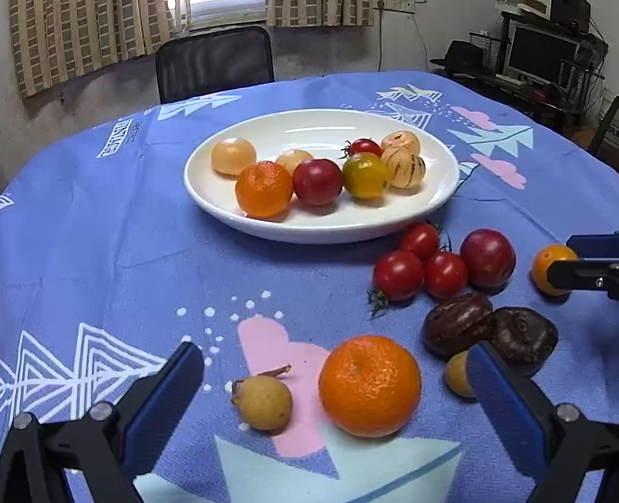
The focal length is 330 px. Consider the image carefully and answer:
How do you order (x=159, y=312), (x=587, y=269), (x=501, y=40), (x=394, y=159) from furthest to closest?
(x=501, y=40), (x=394, y=159), (x=159, y=312), (x=587, y=269)

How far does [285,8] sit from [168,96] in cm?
56.1

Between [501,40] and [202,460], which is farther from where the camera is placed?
[501,40]

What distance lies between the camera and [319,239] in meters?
0.208

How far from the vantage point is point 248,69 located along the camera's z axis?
1016mm

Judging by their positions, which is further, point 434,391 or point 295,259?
point 295,259

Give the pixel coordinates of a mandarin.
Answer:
(369, 385)

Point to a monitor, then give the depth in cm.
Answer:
(539, 56), 112.1 cm

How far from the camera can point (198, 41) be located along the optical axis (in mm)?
909

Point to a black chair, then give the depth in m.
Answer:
[215,60], 0.959 m

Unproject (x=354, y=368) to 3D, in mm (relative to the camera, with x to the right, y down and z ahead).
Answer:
(18, 48, 125)

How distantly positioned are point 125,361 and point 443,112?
0.530m

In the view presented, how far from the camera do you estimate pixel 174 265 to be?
0.737ft

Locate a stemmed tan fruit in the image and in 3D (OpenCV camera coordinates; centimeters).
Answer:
(263, 402), at (-2.1, 6.5, 12.9)

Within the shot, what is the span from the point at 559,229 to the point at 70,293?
42.3 cm

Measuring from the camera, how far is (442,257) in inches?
7.36

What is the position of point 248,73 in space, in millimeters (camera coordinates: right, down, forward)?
(-226, -634, 1021)

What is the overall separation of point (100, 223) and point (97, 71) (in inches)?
45.84

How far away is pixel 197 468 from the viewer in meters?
0.120

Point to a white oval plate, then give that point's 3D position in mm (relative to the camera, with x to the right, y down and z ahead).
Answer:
[417, 210], at (71, -27, 204)

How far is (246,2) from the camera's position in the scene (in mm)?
1019

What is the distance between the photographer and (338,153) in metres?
0.342
